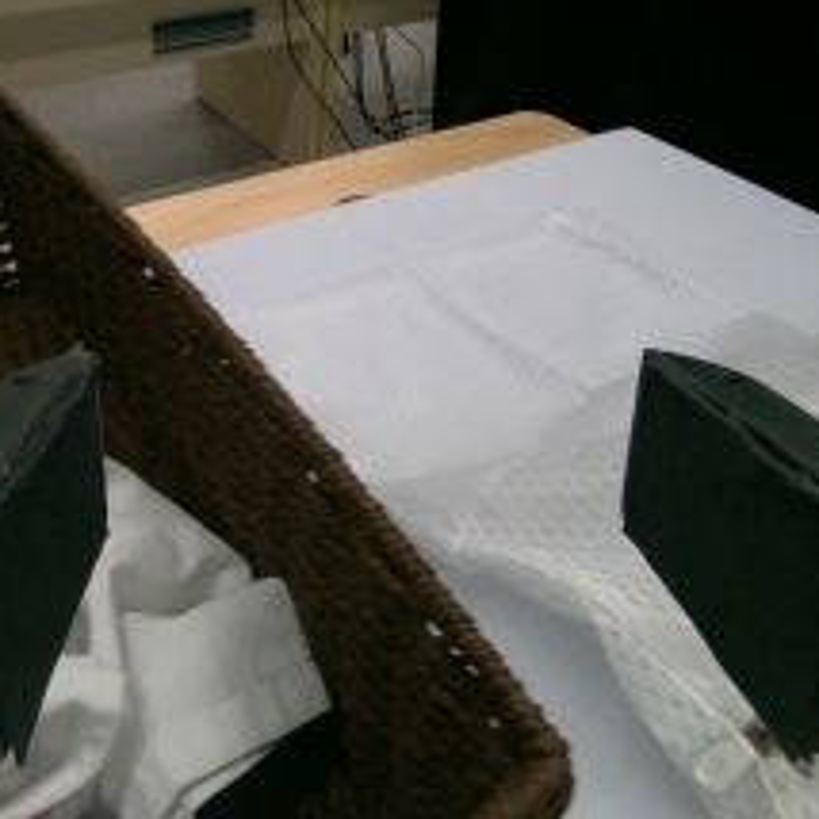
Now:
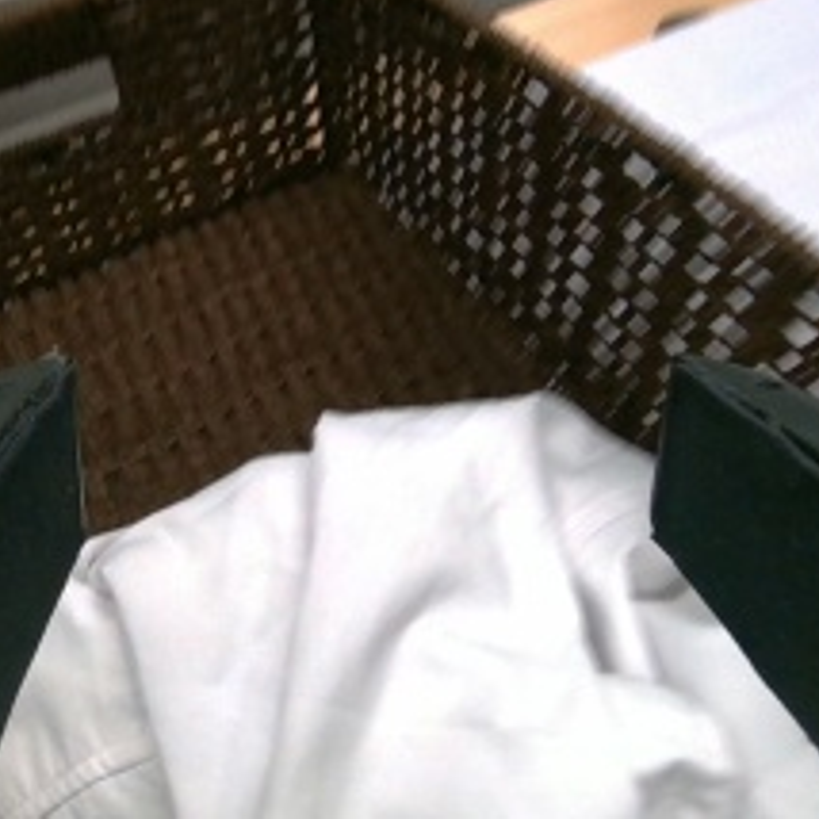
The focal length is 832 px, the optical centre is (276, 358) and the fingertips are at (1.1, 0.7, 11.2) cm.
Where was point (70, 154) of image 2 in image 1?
out of view
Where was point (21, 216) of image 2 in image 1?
out of view
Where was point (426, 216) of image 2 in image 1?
[77, 329]
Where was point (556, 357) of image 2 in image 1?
[151, 439]
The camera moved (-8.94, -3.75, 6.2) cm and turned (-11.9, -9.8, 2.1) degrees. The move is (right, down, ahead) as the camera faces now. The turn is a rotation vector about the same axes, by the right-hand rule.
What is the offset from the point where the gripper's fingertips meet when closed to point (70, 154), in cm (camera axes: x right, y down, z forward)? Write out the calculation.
In image 1: out of view, so can't triangulate
Estimated depth ≈ 33.0 cm
Right of the camera = (x - centre x) × depth / focal length = (70 - 276) × 33.0 / 832 = -8.2 cm
Down from the camera = (y - centre y) × depth / focal length = (154 - 358) × 33.0 / 832 = -8.1 cm
Offset = (right, down, depth) - fingertips = (-8.2, -8.1, 33.0) - (1.1, 0.7, 11.2) = (-9.3, -8.8, 21.8) cm
Between the fingers? no
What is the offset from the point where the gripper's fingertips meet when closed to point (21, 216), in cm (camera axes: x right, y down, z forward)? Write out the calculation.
In image 1: out of view, so can't triangulate
Estimated depth ≈ 33.6 cm
Right of the camera = (x - centre x) × depth / focal length = (21 - 276) × 33.6 / 832 = -10.3 cm
Down from the camera = (y - centre y) × depth / focal length = (216 - 358) × 33.6 / 832 = -5.7 cm
Offset = (right, down, depth) - fingertips = (-10.3, -5.7, 33.6) - (1.1, 0.7, 11.2) = (-11.4, -6.4, 22.4) cm
Between the fingers? no
